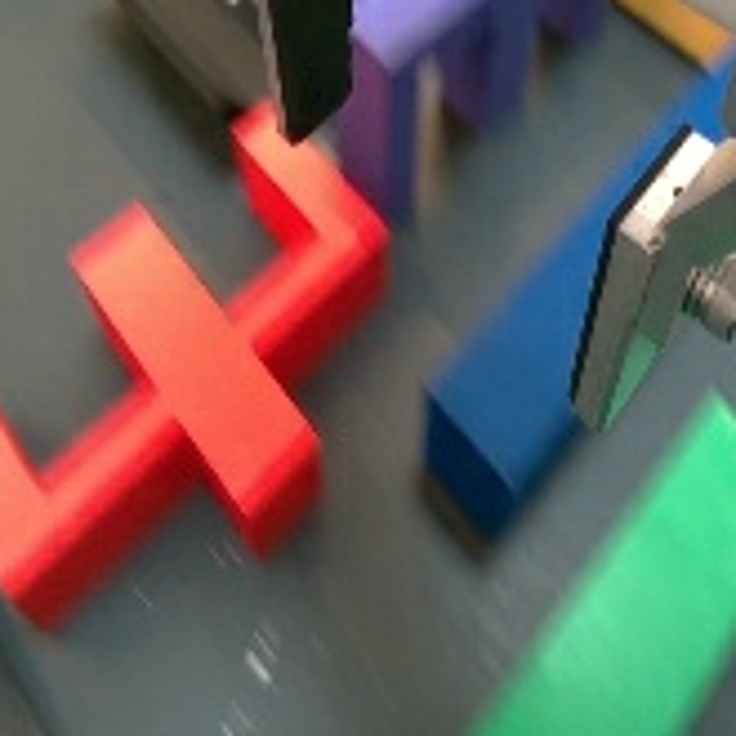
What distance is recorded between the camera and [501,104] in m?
0.318

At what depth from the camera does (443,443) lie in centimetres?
23.4

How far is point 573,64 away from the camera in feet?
1.126

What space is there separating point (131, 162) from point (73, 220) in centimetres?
3.3

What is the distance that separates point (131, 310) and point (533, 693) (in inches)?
6.46

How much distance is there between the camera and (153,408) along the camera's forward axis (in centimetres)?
23.3

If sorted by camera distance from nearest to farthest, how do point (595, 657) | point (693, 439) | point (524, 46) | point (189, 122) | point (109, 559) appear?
point (595, 657)
point (693, 439)
point (109, 559)
point (524, 46)
point (189, 122)

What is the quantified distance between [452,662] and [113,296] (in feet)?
0.495

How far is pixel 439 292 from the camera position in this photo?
0.942 feet

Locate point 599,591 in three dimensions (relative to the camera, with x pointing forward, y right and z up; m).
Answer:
(0.197, 0.067, -0.048)

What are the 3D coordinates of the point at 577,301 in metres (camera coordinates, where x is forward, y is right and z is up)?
(0.238, 0.073, 0.017)

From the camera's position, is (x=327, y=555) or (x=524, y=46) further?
(x=524, y=46)

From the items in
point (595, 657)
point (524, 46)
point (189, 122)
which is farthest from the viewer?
point (189, 122)

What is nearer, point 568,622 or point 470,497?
point 568,622

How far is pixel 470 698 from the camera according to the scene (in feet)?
0.725

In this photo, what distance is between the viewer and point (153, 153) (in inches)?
12.68

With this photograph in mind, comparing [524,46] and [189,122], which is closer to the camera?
[524,46]

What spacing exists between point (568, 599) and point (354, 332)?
0.366ft

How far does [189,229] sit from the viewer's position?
0.994 ft

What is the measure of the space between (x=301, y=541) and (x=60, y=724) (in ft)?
0.280

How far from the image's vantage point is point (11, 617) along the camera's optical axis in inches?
9.27

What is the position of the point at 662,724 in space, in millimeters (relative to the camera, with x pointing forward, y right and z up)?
(181, 79, -72)

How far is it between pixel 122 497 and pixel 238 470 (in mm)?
38
